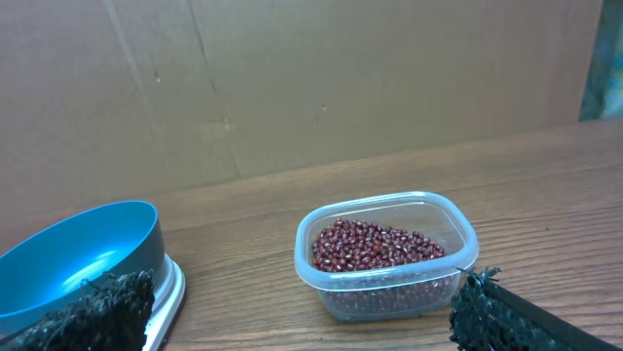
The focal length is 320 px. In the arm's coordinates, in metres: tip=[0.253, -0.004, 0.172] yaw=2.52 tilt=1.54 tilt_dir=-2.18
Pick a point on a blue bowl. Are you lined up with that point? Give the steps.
Blue bowl: at (107, 240)
Going straight down, the gripper lands: below the picture
Error right in the picture ≈ -0.281 m
Error up in the picture ≈ 0.243 m
Picture right, in the arm's axes = (cos(yaw), sin(yaw)) = (cos(2.52), sin(2.52)) = (-0.813, 0.582)
Picture up, in the arm's axes = (-sin(yaw), cos(yaw)) = (-0.582, -0.813)
Move = error right × picture right + error up × picture up = -0.281 × (-0.813, 0.582) + 0.243 × (-0.582, -0.813) = (0.087, -0.361) m
New position = tip + move = (0.253, -0.004) + (0.087, -0.361) = (0.340, -0.365) m
Length of the move = √(0.087² + (-0.361)²) = 0.371 m
Lined up (within 0.02 m)? 0.371 ≥ 0.02, so no
